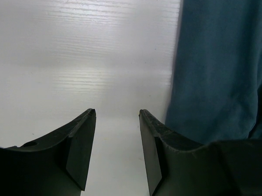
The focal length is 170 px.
### Estimate the straight-line distance from the gripper tips to the blue t-shirt at (218, 65).
(a) 0.092 metres
(b) 0.238 metres
(c) 0.148 metres
c

